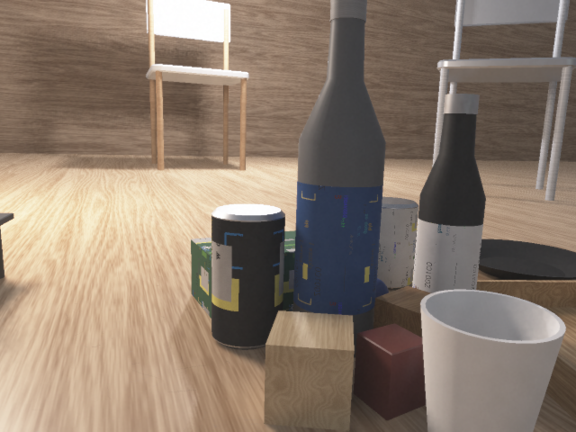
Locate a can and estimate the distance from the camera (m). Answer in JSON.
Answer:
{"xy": [247, 274], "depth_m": 0.386}

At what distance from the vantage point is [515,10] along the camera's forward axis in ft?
5.759

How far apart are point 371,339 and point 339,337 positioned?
2.7 centimetres

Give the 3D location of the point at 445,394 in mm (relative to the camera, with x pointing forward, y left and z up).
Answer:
(253, -90, -102)

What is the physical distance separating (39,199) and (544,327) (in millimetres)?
1210

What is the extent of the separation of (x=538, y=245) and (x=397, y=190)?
2.932ft

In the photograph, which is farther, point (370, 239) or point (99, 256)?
point (99, 256)

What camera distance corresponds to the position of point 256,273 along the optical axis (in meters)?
0.387

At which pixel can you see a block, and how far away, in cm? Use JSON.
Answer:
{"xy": [390, 371], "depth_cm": 29.8}

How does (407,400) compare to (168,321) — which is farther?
(168,321)

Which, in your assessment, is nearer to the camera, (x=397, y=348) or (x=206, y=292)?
(x=397, y=348)

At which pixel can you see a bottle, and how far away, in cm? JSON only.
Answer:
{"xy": [452, 205], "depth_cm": 39.3}

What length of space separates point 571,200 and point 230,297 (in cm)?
150.3

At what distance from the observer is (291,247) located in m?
0.497

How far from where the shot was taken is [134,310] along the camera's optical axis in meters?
0.485

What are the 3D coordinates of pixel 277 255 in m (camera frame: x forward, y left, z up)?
(0.398, 0.009, -0.035)

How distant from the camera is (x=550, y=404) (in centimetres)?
32.5

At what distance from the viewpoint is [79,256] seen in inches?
26.73

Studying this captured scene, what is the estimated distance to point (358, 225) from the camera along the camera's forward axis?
0.369m

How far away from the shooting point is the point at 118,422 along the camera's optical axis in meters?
0.302
